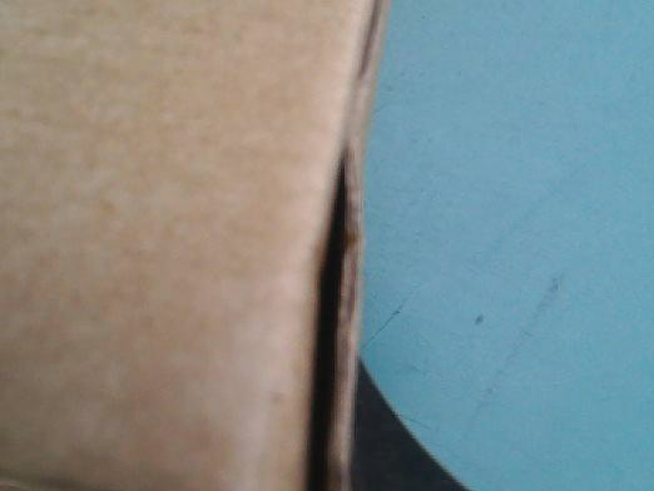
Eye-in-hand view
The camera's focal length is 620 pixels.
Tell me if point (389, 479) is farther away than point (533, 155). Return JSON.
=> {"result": false}
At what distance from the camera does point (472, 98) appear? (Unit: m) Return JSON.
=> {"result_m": 0.288}
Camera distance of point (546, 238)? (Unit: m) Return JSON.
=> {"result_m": 0.285}
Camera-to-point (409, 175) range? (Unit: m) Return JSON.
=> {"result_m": 0.285}
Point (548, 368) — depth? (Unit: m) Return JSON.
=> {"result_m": 0.280}
